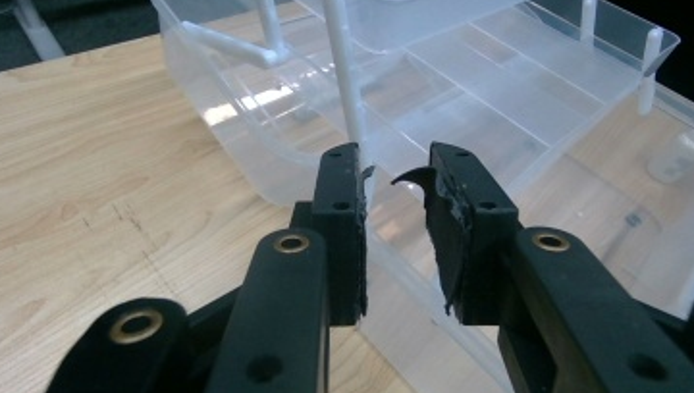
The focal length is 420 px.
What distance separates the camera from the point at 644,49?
323 millimetres

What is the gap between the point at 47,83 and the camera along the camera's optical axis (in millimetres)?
390

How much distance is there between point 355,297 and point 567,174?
402 mm

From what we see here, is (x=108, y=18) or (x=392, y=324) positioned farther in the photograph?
(x=108, y=18)

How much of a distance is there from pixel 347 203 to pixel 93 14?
6.239 feet

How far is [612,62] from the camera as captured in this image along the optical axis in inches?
13.06

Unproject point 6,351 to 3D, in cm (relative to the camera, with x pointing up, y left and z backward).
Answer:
(-8.9, 19.5, -24.8)

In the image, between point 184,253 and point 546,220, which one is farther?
point 546,220

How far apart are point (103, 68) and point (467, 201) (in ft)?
1.449

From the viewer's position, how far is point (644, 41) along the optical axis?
322 millimetres

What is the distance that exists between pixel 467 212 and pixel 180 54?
266mm

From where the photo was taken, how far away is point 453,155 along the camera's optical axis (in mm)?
104

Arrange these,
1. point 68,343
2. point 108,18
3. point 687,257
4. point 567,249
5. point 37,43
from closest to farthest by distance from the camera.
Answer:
point 567,249 → point 68,343 → point 687,257 → point 37,43 → point 108,18

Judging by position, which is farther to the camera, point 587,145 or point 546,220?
point 587,145

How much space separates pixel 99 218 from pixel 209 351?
28.9cm

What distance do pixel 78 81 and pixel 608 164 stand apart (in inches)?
21.36

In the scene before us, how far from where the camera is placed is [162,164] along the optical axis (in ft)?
1.147

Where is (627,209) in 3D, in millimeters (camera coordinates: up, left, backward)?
(-13, -277, -399)

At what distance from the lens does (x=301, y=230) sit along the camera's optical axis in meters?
0.080

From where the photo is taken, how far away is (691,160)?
1.187 feet

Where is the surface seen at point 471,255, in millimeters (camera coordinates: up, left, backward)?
(-12, -25, -83)

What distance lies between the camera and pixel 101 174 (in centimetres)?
33.4

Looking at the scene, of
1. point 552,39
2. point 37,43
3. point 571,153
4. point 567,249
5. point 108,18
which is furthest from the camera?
point 108,18
